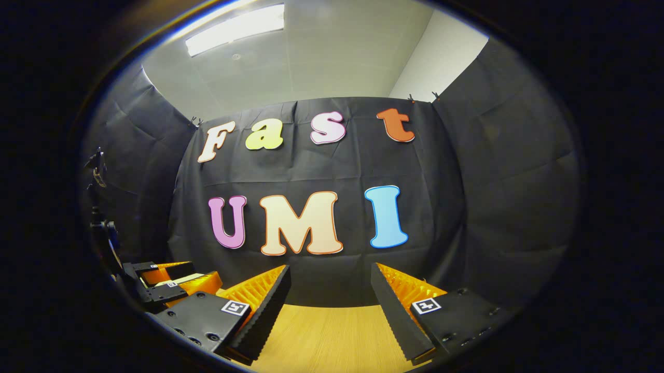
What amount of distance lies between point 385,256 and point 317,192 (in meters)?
0.448

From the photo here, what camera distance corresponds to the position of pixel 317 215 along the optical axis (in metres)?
0.723

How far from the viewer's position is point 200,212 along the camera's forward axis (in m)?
0.714

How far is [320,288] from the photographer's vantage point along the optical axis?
2.093 ft

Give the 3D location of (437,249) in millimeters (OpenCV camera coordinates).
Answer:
(505, 324, 636)

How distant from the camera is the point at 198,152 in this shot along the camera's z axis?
83.0 centimetres

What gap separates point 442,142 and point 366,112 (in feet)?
1.695

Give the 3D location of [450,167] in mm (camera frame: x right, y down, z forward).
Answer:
(659, -150, 752)

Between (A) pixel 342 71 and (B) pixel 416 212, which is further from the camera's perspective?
(A) pixel 342 71

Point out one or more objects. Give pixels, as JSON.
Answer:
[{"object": "dark stand", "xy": [98, 222]}]

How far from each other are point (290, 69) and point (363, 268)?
2.505 meters

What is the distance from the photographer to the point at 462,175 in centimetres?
72.7

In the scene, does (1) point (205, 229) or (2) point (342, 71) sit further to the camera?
(2) point (342, 71)

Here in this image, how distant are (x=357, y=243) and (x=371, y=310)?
40.2 centimetres

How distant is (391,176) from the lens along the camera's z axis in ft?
2.472

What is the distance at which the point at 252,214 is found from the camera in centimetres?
72.0

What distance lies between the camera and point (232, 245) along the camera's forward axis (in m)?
0.665

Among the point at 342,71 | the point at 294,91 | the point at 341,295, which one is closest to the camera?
the point at 341,295
